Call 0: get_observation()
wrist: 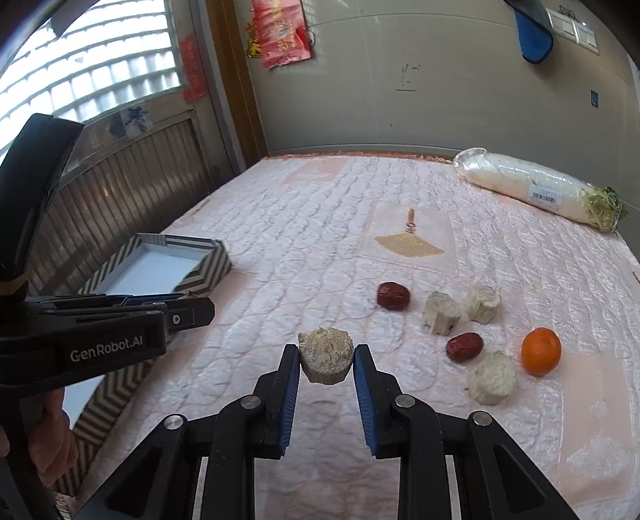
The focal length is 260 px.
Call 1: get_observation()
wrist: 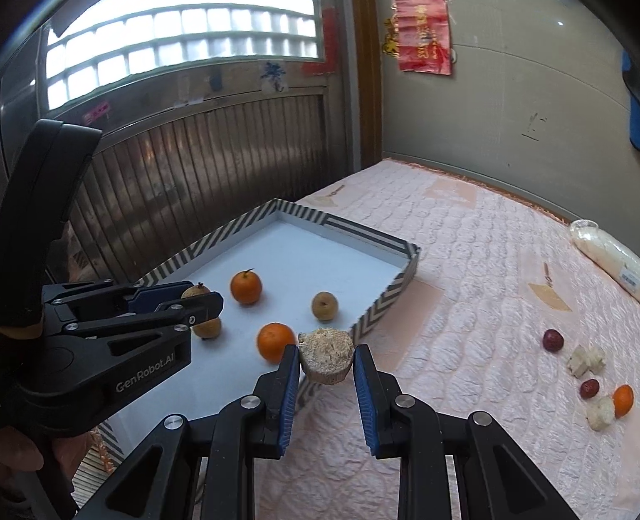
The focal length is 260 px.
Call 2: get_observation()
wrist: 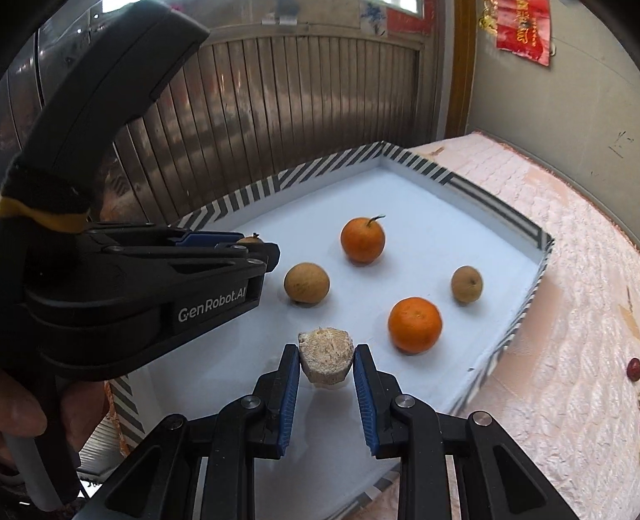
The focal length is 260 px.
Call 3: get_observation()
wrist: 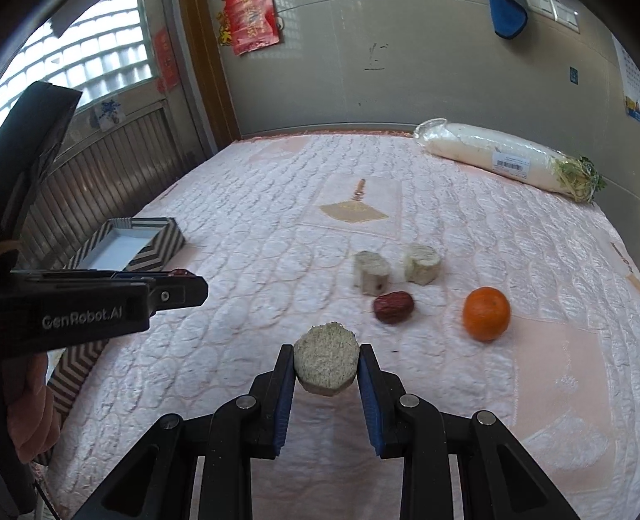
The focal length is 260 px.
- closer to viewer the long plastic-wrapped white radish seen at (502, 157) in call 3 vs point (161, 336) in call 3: point (161, 336) in call 3
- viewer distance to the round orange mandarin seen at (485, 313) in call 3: 129 mm
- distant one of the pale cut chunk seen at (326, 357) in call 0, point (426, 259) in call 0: point (426, 259) in call 0
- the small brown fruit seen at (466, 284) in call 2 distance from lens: 148 mm
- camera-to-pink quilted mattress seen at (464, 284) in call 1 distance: 254 mm
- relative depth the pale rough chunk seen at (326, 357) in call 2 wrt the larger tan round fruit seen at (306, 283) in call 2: -46 mm
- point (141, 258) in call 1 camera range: 374 mm
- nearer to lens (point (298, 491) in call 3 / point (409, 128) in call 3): point (298, 491) in call 3
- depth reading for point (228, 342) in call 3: 168 mm
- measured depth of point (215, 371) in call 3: 151 mm
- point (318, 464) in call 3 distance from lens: 101 mm
